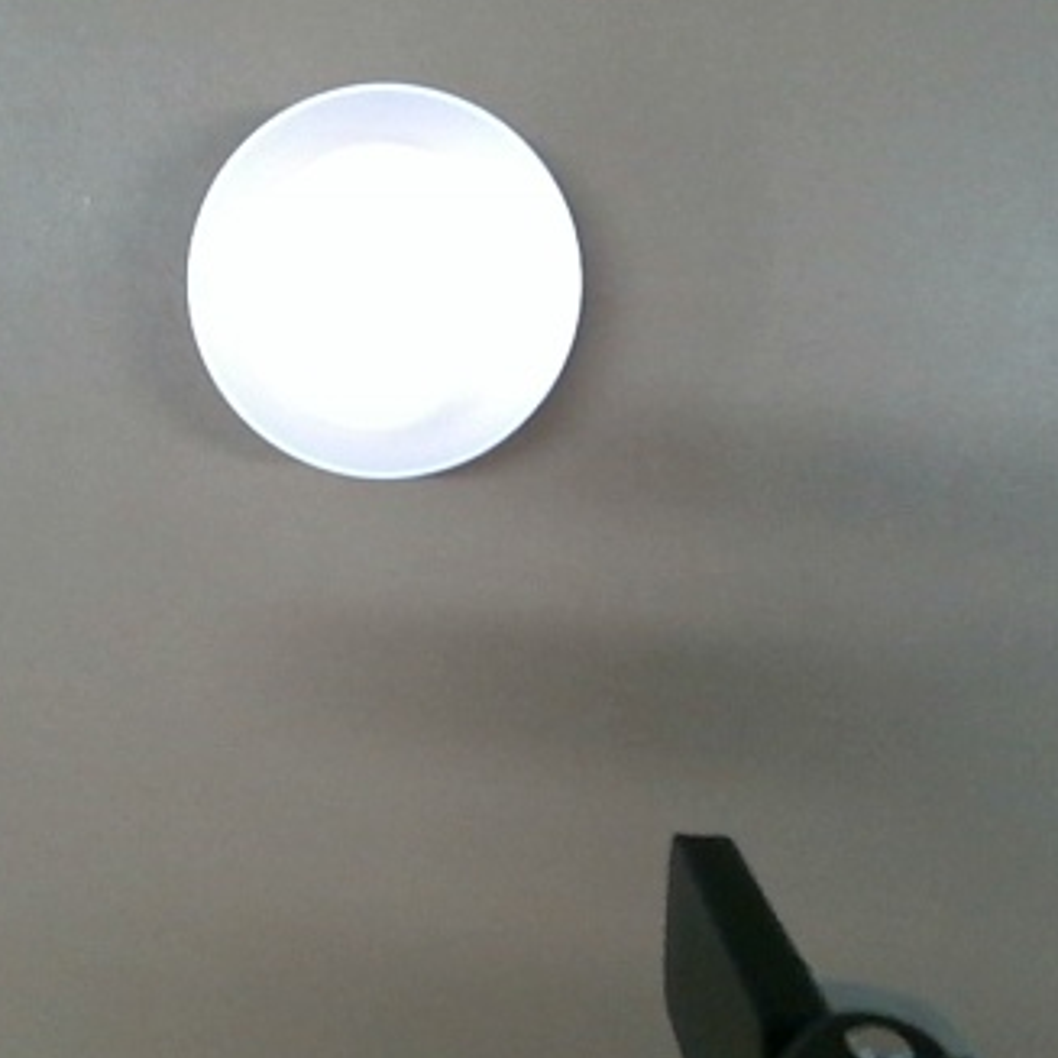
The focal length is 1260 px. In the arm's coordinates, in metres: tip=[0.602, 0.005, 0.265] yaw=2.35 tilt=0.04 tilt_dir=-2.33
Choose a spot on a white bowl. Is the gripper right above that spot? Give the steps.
White bowl: pixel (386, 273)
Spot straight below the gripper: (351, 577)
Error right in the picture ≈ 0.014 m
Error up in the picture ≈ 0.103 m
Picture right, in the arm's axes = (cos(yaw), sin(yaw)) = (cos(2.35), sin(2.35)) = (-0.703, 0.711)
Picture up, in the arm's axes = (-sin(yaw), cos(yaw)) = (-0.711, -0.703)
Move = error right × picture right + error up × picture up = 0.014 × (-0.703, 0.711) + 0.103 × (-0.711, -0.703) = (-0.083, -0.062) m
Goal = tip + move = (0.602, 0.005) + (-0.083, -0.062) = (0.519, -0.057) m
Distance to move = √((-0.083)² + (-0.062)²) = 0.104 m
Lined up (within 0.02 m)? 0.104 ≥ 0.02, so no
